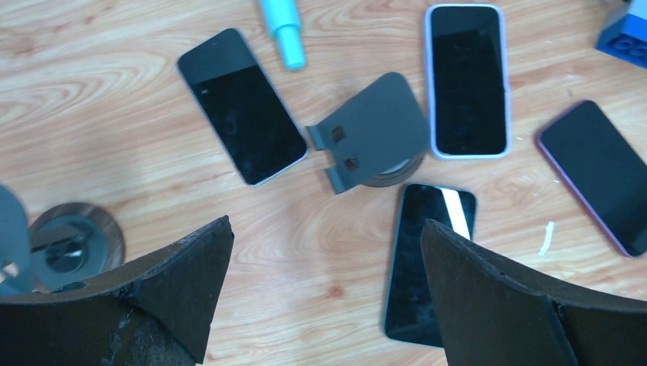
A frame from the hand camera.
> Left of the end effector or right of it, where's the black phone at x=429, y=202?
right
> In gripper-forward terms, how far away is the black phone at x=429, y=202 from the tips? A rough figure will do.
10 cm
